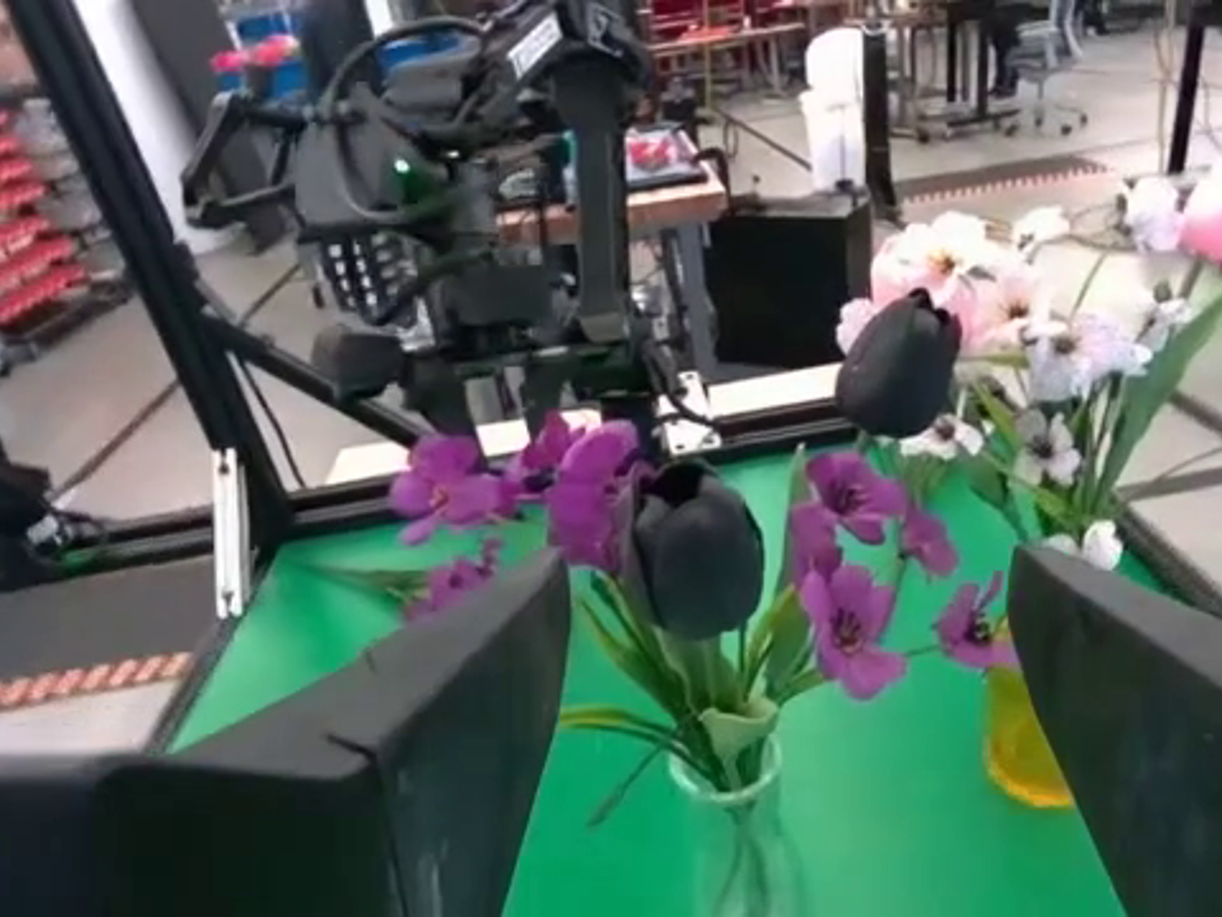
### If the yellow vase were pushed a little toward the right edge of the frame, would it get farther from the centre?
Yes

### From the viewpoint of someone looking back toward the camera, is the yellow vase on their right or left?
Left

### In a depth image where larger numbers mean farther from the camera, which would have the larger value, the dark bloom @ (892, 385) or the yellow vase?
The yellow vase

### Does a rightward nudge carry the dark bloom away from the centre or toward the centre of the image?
Away from the centre

